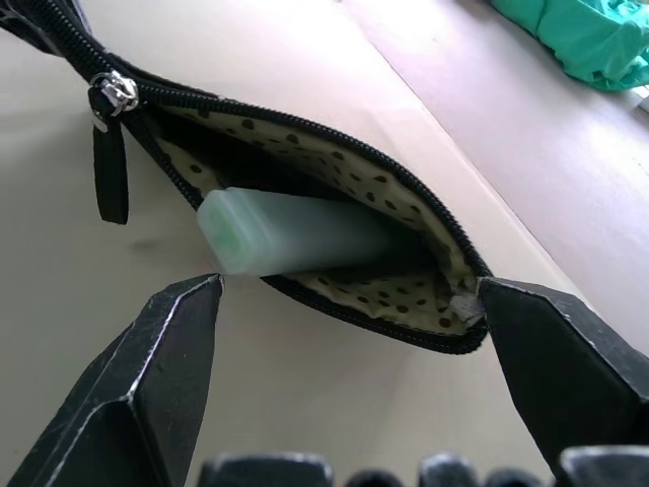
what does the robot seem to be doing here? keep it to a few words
putting a pale green object into a pouch, or taking it out
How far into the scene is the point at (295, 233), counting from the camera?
The point at (295, 233) sits about 0.14 m away.
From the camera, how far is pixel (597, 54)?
Roughly 0.35 m from the viewpoint.
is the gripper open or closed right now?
it's open
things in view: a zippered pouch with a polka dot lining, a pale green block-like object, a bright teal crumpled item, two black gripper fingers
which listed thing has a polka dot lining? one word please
pouch
